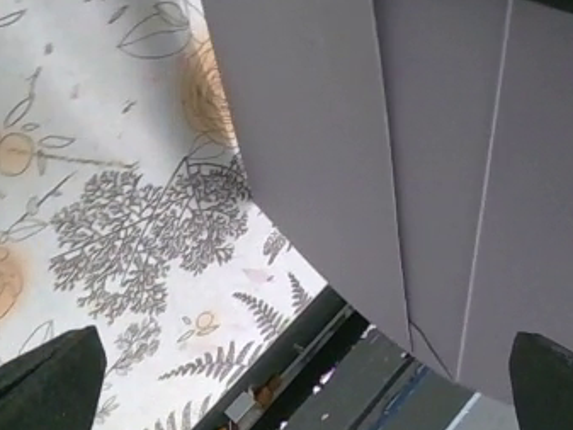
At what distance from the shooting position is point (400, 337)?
22.2 centimetres

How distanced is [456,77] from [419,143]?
22 millimetres

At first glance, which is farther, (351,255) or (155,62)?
(155,62)

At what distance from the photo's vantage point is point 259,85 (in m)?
0.20

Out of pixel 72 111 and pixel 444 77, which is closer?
pixel 444 77

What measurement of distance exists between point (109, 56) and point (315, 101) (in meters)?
0.08

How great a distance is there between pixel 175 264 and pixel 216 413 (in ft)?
0.26

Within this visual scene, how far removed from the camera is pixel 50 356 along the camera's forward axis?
12.4 cm

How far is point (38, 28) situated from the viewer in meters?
0.21

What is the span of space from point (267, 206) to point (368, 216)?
0.06 metres

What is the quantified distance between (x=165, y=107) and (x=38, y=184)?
49mm

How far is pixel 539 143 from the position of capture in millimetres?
152

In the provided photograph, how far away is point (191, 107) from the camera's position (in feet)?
0.83

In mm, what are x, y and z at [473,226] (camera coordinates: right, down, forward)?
(45, 3, 176)

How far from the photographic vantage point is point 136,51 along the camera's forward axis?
234 mm

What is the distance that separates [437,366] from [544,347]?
0.300 ft

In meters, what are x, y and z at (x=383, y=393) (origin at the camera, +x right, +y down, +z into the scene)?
(0.052, 0.095, 0.382)

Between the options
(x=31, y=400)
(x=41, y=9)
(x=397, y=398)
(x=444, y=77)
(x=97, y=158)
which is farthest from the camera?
(x=397, y=398)

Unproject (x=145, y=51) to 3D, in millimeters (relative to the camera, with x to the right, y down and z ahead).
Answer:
(-44, -51, 236)

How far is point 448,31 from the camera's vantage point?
0.495 ft

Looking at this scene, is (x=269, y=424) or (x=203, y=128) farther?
(x=269, y=424)

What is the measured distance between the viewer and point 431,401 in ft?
1.35

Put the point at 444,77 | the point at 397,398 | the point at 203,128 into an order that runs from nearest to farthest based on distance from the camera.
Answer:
the point at 444,77 → the point at 203,128 → the point at 397,398
